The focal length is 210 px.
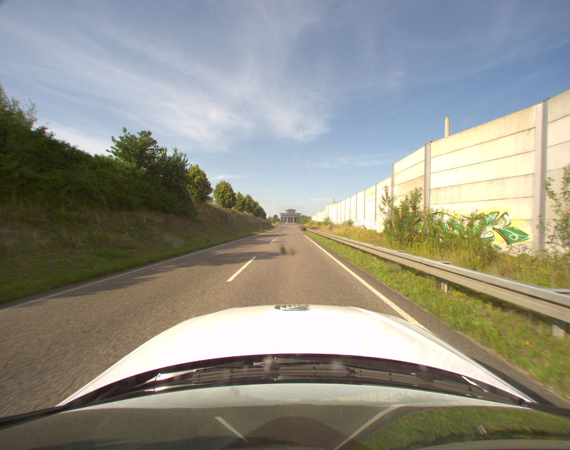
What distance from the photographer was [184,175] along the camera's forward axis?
2329cm

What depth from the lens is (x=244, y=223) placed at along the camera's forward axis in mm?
51684

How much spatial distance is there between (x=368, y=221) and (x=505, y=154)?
71.9 ft

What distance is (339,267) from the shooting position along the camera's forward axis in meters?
7.43

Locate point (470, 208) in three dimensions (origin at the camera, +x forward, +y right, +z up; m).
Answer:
(11.67, 9.96, 0.83)

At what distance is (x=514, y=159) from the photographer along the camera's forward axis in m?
10.0

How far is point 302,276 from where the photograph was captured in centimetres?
614

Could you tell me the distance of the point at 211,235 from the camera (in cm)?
2350

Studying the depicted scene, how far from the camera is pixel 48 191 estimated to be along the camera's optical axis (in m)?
11.2

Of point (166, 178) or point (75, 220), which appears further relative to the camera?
point (166, 178)

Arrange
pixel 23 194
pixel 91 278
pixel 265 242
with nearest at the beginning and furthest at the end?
pixel 91 278 < pixel 23 194 < pixel 265 242

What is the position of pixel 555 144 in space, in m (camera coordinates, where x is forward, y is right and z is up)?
(8.70, 10.87, 3.20)

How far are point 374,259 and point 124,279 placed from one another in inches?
336

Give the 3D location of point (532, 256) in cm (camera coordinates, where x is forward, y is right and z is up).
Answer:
(725, 828, -111)

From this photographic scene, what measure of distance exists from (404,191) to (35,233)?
21556 mm

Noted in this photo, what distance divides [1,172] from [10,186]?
96cm

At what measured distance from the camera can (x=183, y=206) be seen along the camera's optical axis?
23116 millimetres

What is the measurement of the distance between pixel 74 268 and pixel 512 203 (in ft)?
62.4

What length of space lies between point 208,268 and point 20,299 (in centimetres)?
410

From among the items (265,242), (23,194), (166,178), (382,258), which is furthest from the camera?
(166,178)

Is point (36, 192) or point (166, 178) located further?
point (166, 178)

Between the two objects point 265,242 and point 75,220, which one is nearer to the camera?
point 75,220

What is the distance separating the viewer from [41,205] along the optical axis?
1025cm
